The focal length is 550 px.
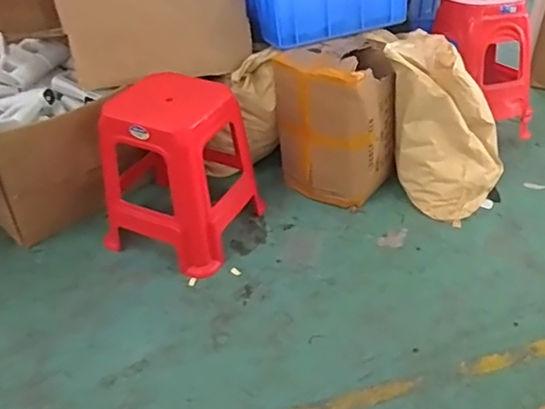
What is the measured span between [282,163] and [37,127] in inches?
29.05

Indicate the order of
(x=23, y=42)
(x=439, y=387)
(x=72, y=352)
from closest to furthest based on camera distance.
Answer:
(x=439, y=387) < (x=72, y=352) < (x=23, y=42)

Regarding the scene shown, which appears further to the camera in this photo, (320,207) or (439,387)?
(320,207)

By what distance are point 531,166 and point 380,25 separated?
2.637 feet

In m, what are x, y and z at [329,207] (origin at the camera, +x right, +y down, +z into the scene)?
(0.200, 0.008, 1.884)

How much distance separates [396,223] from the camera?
71.47 inches

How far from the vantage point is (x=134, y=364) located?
1524 millimetres

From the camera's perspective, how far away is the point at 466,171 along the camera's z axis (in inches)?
70.56

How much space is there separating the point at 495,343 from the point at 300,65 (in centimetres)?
100.0

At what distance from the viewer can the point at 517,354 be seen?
141.1cm

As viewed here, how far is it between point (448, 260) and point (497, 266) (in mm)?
151

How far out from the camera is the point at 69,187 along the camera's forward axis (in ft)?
5.951

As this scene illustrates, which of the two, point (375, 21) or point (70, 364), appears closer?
point (70, 364)

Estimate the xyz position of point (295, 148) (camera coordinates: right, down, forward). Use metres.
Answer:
(0.079, -0.187, 1.812)

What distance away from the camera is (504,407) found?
1289 mm

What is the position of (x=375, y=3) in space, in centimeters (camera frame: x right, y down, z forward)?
(34.5, -67.7, 177.6)

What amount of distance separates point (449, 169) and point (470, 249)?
0.276 m

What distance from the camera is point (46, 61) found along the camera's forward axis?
1888mm

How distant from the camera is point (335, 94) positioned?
1.616 metres

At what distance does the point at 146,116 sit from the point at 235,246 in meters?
0.508

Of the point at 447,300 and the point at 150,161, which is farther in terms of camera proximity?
the point at 150,161

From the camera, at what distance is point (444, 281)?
1623 mm

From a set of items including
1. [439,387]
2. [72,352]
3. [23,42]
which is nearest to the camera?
[439,387]
